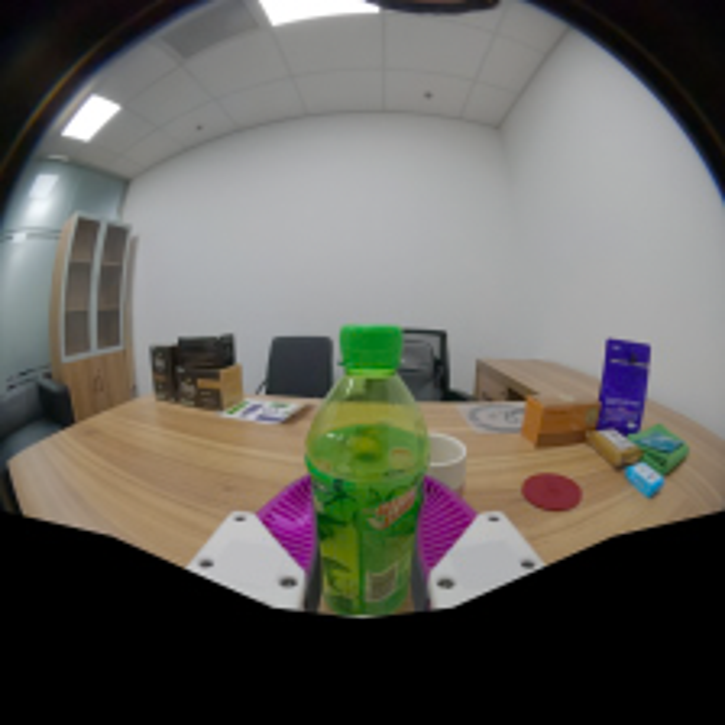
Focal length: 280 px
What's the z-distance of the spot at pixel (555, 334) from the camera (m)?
It's about 1.259 metres away.
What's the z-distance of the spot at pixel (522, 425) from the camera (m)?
It's about 0.447 metres away.
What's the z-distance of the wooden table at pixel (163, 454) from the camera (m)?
It's about 0.343 metres away.
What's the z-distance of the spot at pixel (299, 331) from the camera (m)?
It's about 1.763 metres away.
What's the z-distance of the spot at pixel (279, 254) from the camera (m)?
It's about 1.706 metres away.
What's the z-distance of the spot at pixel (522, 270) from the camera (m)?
It's about 1.596 metres away.
